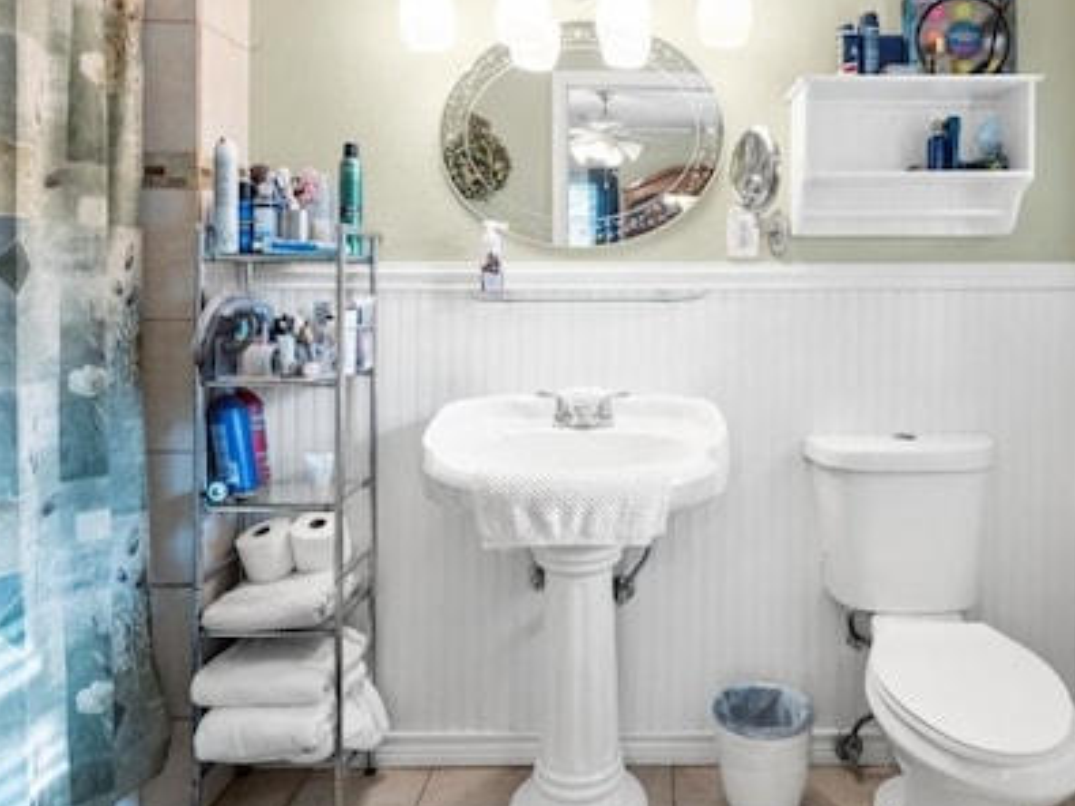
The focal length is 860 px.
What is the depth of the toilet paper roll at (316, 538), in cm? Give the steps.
Endpoints: (289, 543), (351, 543)
True span ≈ 13.6 cm
Apparent span = 351 - 289 = 62 px
Distance from the camera = focal length · true span / apparent span = 860 · 13.6 / 62 = 188.6 cm
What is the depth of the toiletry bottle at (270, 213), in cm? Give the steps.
Endpoints: (268, 174), (263, 252)
True span ≈ 16.4 cm
Apparent span = √((268 - 263)² + (252 - 174)²) = 78 px
Distance from the camera = focal length · true span / apparent span = 860 · 16.4 / 78 = 180.8 cm
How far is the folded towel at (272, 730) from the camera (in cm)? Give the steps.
Endpoints: (192, 738), (332, 733)
True span ≈ 28.0 cm
Apparent span = √((332 - 192)² + (738 - 733)²) = 140 px
Distance from the camera = focal length · true span / apparent span = 860 · 28.0 / 140 = 172.0 cm
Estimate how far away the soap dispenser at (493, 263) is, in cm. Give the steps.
Endpoints: (492, 221), (491, 297)
True span ≈ 17.5 cm
Apparent span = √((492 - 491)² + (297 - 221)²) = 76 px
Distance from the camera = focal length · true span / apparent span = 860 · 17.5 / 76 = 198.0 cm
